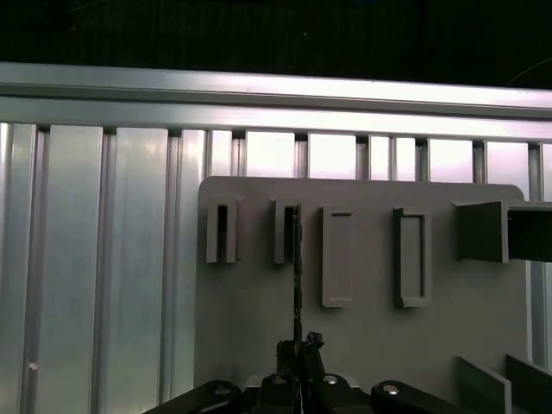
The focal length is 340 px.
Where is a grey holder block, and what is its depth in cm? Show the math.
Location: (498, 232)
Opposite edges: (504, 202), (504, 262)
Size in the image = 262 − 202 = 60 px
Actual size ≈ 3.1 cm
Depth = focal length × actual size ÷ size in the image = 340 × 3.1 ÷ 60 = 17.6 cm
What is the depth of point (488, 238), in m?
0.185
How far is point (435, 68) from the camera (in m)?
1.079
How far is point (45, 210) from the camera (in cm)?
20.2
